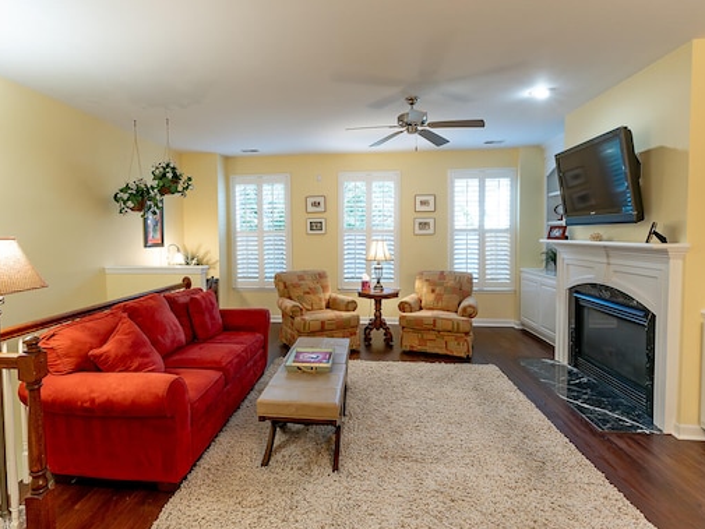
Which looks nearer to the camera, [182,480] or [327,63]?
[182,480]

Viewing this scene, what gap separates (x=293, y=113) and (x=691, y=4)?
3083mm

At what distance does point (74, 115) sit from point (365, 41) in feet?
10.0

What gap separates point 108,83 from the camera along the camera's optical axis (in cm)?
310

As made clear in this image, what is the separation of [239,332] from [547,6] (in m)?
3.51

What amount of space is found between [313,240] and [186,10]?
4.43 metres

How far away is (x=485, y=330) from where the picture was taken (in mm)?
6158

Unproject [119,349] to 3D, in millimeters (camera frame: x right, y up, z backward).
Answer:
(-1507, -546, -2476)

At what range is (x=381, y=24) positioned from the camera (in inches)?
94.5

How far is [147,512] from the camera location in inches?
83.7

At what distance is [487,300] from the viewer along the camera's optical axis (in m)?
6.38

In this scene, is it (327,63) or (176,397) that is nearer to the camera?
(176,397)

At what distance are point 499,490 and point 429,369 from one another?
202 centimetres

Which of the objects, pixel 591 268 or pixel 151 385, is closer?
pixel 151 385

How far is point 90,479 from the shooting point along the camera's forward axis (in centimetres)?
238

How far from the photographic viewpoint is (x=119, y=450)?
223cm

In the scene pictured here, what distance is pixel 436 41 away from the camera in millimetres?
2650

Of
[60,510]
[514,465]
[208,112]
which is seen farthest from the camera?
[208,112]

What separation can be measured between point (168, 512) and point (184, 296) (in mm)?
2021

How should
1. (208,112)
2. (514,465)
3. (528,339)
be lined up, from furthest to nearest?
(528,339) > (208,112) > (514,465)

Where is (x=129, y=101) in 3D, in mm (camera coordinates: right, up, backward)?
(-2104, 1536, -3535)

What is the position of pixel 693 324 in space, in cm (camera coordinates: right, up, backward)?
(240, -42, -307)

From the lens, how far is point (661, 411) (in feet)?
10.5
